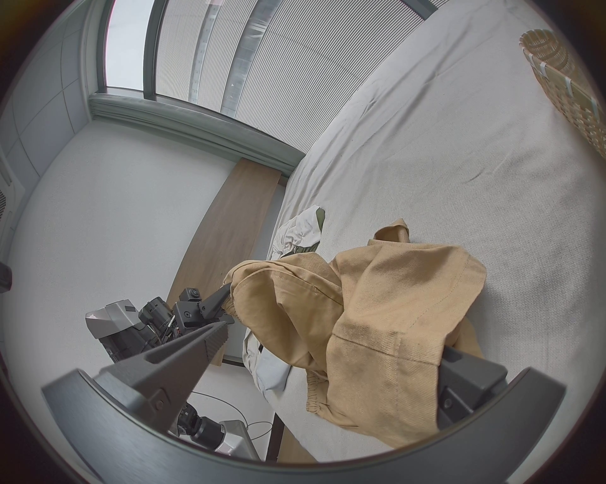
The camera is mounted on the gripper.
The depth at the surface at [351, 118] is 59.5 centimeters.
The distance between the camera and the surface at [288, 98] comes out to 91.3 centimeters.
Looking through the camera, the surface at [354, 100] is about 67.2 centimeters away.
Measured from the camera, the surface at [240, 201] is 114.1 centimeters away.
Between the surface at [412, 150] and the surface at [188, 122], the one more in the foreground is the surface at [412, 150].
